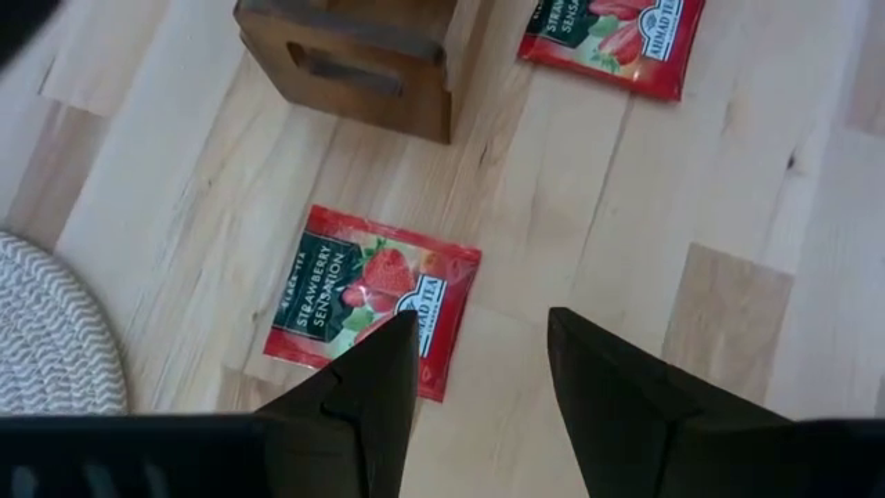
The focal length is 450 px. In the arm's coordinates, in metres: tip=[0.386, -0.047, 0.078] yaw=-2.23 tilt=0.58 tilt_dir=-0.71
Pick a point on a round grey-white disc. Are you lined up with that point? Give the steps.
Round grey-white disc: at (60, 358)
Going straight down, the gripper lands at: (464, 342)
Error right in the image ~ -0.166 m
Error up in the image ~ -0.006 m
Image right, in the arm's axes = (cos(yaw), sin(yaw)) = (cos(-2.23), sin(-2.23)) = (-0.612, -0.790)
Image up, in the arm's axes = (-sin(yaw), cos(yaw)) = (0.790, -0.612)
Move = error right * image right + error up * image up = -0.166 * (-0.612, -0.790) + (-0.006) * (0.790, -0.612) = (0.097, 0.135) m
New position = tip + move = (0.386, -0.047) + (0.097, 0.135) = (0.483, 0.088) m
Distance to move = sqrt(0.097**2 + 0.135**2) = 0.166 m
Lined up (within 0.02 m)? 0.166 >= 0.02, so no
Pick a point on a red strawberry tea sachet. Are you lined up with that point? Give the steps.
Red strawberry tea sachet: at (374, 270)
Going straight down, the gripper lands at: (464, 342)
Error right in the image ~ -0.038 m
Error up in the image ~ 0.030 m
Image right, in the arm's axes = (cos(yaw), sin(yaw)) = (cos(-2.23), sin(-2.23)) = (-0.612, -0.790)
Image up, in the arm's axes = (-sin(yaw), cos(yaw)) = (0.790, -0.612)
Move = error right * image right + error up * image up = -0.038 * (-0.612, -0.790) + 0.030 * (0.790, -0.612) = (0.047, 0.012) m
New position = tip + move = (0.386, -0.047) + (0.047, 0.012) = (0.433, -0.035) m
Distance to move = sqrt(0.047**2 + 0.012**2) = 0.049 m
Lined up (within 0.02 m)? 0.049 >= 0.02, so no
